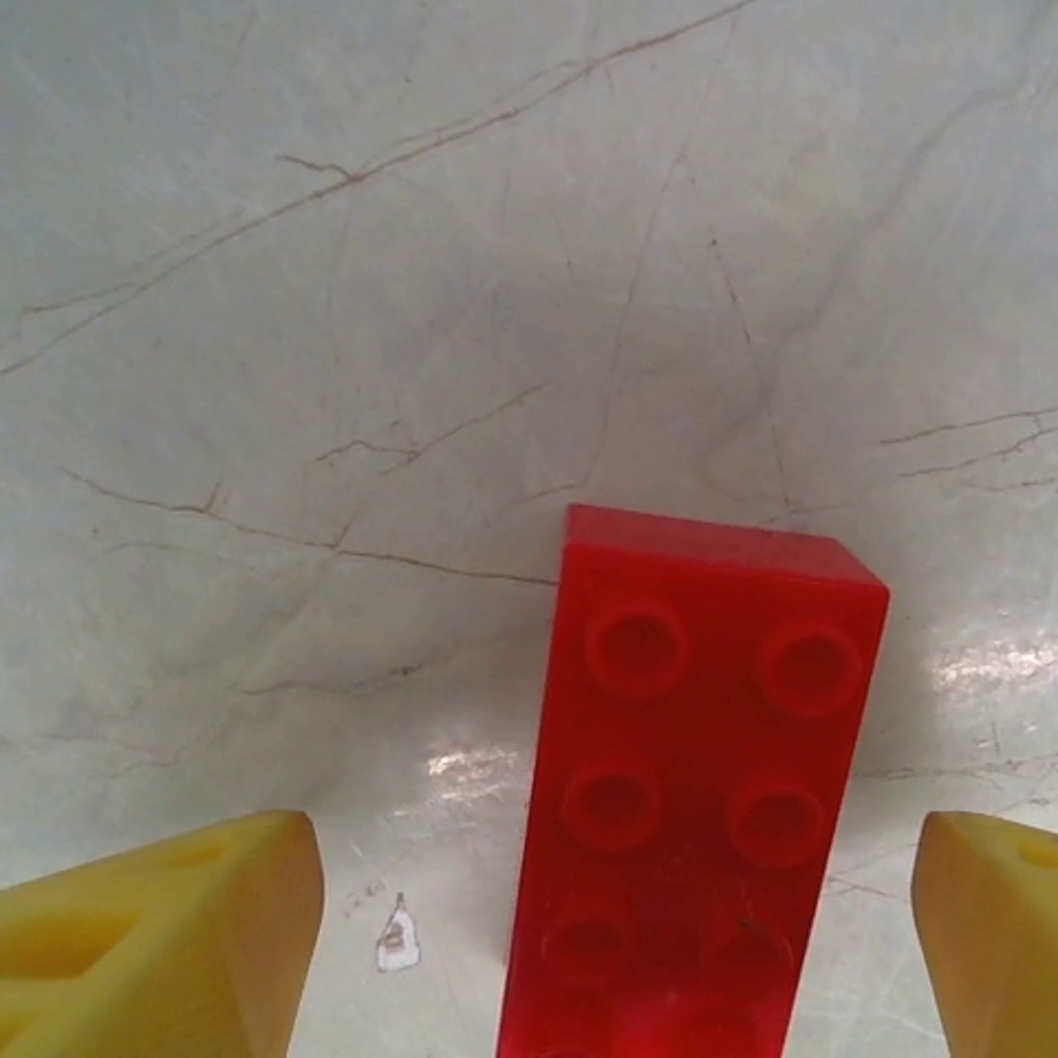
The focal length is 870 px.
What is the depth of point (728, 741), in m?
0.08
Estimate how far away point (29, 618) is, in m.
0.10
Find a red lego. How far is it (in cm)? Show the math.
Pixel: (715, 649)
Edges: (535, 780), (836, 821)
Apparent size = √((836 - 535)² + (821 - 780)²) = 304 px
True size ≈ 3.1 cm
Distance = focal length · true size / apparent size = 870 · 3.1 / 304 = 8.9 cm
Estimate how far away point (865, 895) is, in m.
0.11
